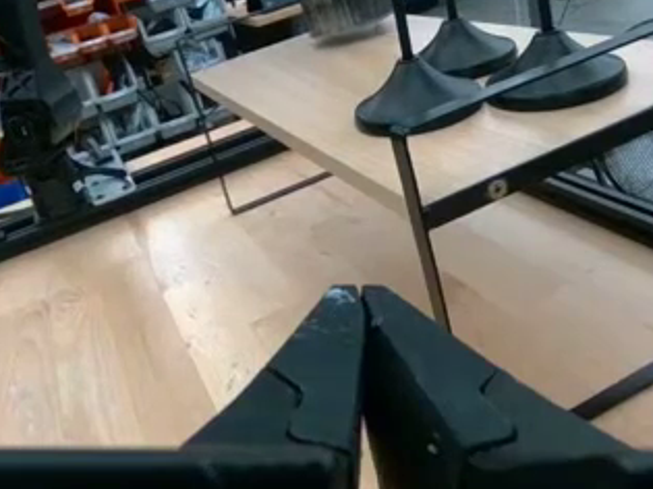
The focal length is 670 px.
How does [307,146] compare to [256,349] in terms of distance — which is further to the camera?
[256,349]

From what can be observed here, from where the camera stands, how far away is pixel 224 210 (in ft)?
2.261

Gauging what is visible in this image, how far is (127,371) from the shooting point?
1.571 feet

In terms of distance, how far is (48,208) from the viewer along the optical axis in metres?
0.723

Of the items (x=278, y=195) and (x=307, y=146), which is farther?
(x=278, y=195)

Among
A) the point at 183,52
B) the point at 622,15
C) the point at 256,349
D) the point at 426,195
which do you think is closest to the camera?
the point at 426,195

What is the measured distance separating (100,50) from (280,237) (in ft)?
6.304

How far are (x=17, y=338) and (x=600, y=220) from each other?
475 mm

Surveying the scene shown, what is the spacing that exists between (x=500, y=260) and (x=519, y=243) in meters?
0.025

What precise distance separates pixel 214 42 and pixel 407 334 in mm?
2354

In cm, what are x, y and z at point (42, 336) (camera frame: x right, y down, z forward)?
(-23.7, 7.7, 54.8)

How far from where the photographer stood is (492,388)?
0.069 metres

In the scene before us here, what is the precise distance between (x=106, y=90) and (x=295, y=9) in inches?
28.99

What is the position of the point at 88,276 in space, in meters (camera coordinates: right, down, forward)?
(-0.229, 0.030, 0.629)

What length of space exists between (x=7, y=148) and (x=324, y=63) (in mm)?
376

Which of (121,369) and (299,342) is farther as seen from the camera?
(121,369)

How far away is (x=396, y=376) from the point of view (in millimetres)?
78

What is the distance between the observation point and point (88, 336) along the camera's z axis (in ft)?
1.741

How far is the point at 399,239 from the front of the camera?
55.3 centimetres

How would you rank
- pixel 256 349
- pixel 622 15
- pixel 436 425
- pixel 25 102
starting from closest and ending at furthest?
pixel 436 425 → pixel 256 349 → pixel 25 102 → pixel 622 15

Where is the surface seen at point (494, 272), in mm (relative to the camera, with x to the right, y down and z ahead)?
(118, 19, 481)

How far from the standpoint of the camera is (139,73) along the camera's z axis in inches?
91.94

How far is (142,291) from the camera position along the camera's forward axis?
0.579m
